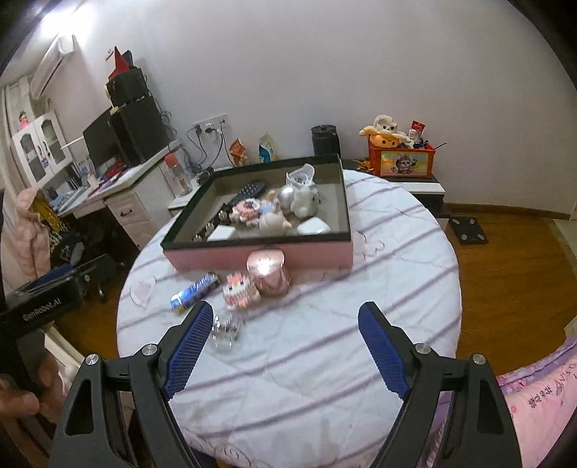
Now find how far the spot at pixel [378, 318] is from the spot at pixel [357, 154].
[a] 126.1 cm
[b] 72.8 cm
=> [a]
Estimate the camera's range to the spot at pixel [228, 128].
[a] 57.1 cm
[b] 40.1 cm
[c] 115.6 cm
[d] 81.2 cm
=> [c]
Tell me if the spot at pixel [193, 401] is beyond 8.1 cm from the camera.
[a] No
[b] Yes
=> [b]
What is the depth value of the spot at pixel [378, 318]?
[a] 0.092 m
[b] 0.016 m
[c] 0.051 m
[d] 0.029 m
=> [a]
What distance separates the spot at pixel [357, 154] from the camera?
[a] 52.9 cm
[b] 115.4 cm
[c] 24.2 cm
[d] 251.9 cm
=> [b]
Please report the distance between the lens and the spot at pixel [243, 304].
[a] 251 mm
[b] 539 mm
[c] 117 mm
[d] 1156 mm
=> [a]
